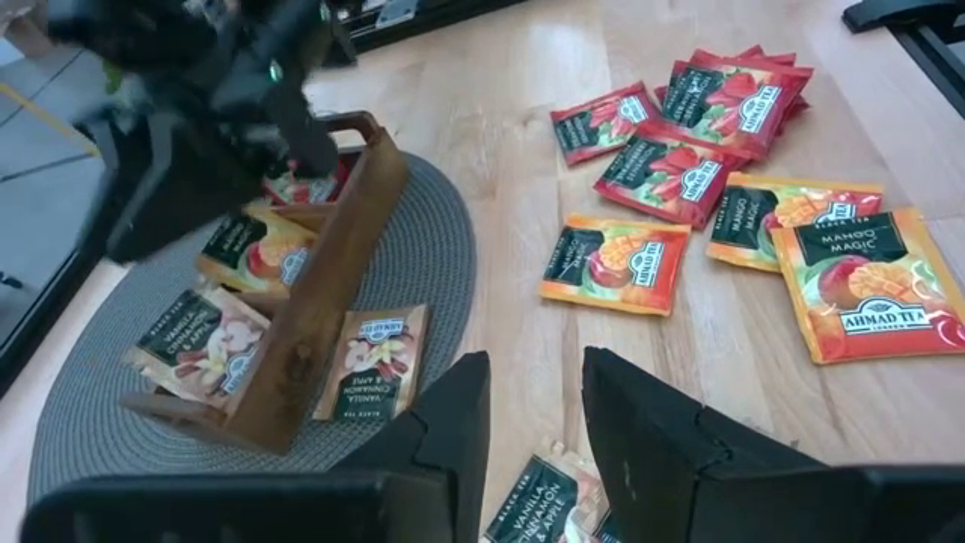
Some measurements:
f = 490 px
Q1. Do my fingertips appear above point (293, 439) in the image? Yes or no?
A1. Yes

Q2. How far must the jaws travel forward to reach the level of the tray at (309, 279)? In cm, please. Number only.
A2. 19.6

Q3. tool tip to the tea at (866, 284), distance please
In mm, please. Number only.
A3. 208

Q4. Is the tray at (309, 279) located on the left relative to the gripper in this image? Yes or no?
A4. Yes

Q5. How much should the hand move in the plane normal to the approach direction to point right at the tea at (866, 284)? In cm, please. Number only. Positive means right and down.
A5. (16.9, 2.6)

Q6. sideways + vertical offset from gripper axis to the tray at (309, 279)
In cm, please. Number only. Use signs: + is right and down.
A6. (-12.4, 5.3)

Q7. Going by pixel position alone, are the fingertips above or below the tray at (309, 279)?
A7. Below

